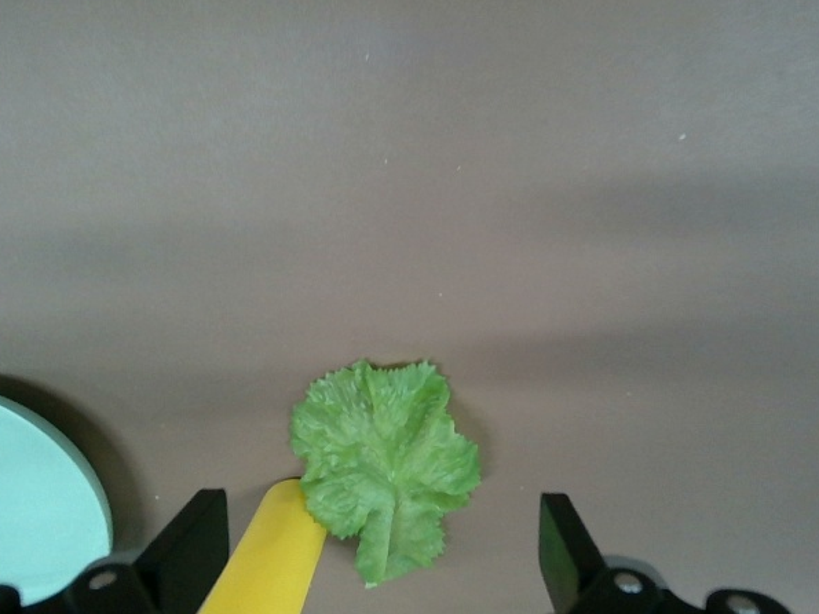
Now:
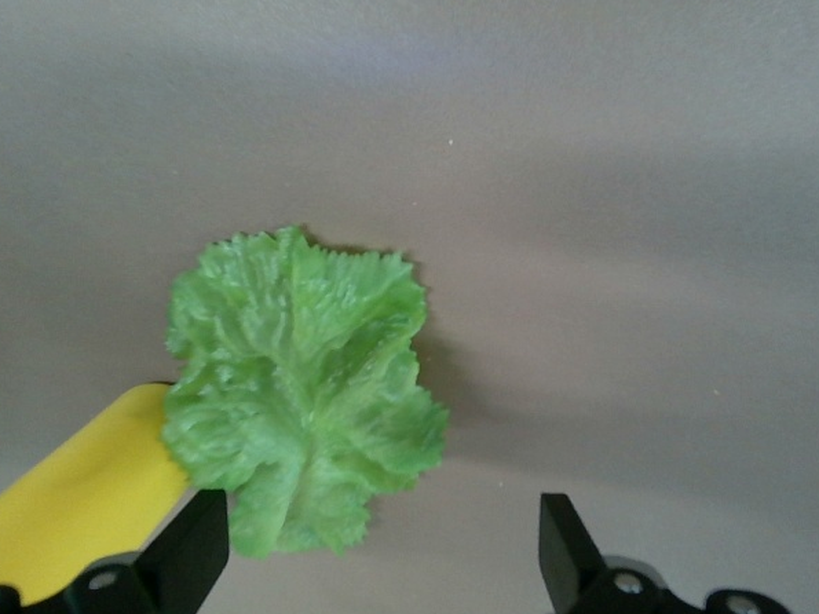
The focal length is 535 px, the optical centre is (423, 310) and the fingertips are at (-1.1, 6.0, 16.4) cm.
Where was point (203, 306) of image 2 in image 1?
[315, 420]
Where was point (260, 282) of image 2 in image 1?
[347, 397]
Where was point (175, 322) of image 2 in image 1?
[298, 435]
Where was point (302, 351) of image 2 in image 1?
[382, 432]
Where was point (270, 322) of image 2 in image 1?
[358, 420]
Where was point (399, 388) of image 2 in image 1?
[445, 438]
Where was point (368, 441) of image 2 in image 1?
[433, 478]
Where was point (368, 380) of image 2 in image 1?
[424, 440]
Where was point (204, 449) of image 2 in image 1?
[335, 509]
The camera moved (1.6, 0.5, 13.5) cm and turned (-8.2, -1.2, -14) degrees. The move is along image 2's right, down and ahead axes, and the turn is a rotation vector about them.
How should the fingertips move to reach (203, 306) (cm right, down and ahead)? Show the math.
Same point in image 1: (315, 420)
Lens distortion: small
Without the rotation = (315, 420) rotated by (8.2, 1.2, 14) degrees = (314, 315)
Disparity in x = 314 - 203 = 111 px
Pixels from centre = 314 - 423 = -109 px
Depth = (focal length · move right - pixels from centre · move ahead) / disparity = (535 · 1.6 - (-109) · 13.5) / 111 = (856 - (-1471.5)) / 111 = 2327.5 / 111 = 21.0 cm
Right of the camera = (x - centre x) · depth / focal length = (203 - 423) · 21.0 / 535 = -8.6 cm
Down from the camera = (y - centre y) · depth / focal length = (306 - 310) · 21.0 / 535 = -0.2 cm
From the fingertips = (right, down, depth) - fingertips = (-8.6, -0.2, 21.0) - (-1.1, 6.0, 16.4) = (-7.5, -6.2, 4.6) cm
Would the fingertips close on that exact spot? no
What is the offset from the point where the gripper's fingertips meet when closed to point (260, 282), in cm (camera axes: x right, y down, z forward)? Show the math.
Same point in image 1: (347, 397)
Lens distortion: small
Without the rotation = (347, 397) rotated by (8.2, 1.2, 14) degrees = (350, 301)
Disparity in x = 350 - 260 = 90 px
Pixels from centre = 350 - 423 = -73 px
Depth = (focal length · move right - pixels from centre · move ahead) / disparity = (535 · 1.6 - (-73) · 13.5) / 90 = (856 - (-985.5)) / 90 = 1841.5 / 90 = 20.5 cm
Right of the camera = (x - centre x) · depth / focal length = (260 - 423) · 20.5 / 535 = -6.2 cm
Down from the camera = (y - centre y) · depth / focal length = (282 - 310) · 20.5 / 535 = -1.1 cm
From the fingertips = (right, down, depth) - fingertips = (-6.2, -1.1, 20.5) - (-1.1, 6.0, 16.4) = (-5.1, -7.1, 4.1) cm
Would the fingertips close on that exact spot? no
